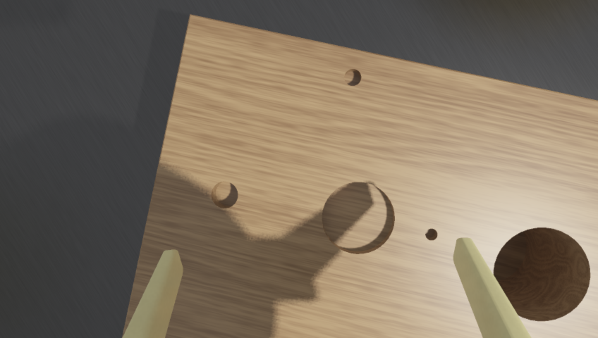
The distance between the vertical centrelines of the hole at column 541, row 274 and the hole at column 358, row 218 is 7 centimetres.
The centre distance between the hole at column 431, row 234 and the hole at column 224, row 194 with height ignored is 8 centimetres.
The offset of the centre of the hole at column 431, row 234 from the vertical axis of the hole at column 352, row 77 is 6 centimetres.
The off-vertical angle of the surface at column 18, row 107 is 90 degrees.
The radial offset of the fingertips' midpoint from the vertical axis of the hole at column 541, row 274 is 8 centimetres.
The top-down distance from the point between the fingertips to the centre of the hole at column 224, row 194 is 4 centimetres.
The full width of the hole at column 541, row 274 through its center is 3 centimetres.
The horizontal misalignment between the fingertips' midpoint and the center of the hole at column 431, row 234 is 4 centimetres.
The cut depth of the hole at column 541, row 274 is 5 centimetres.
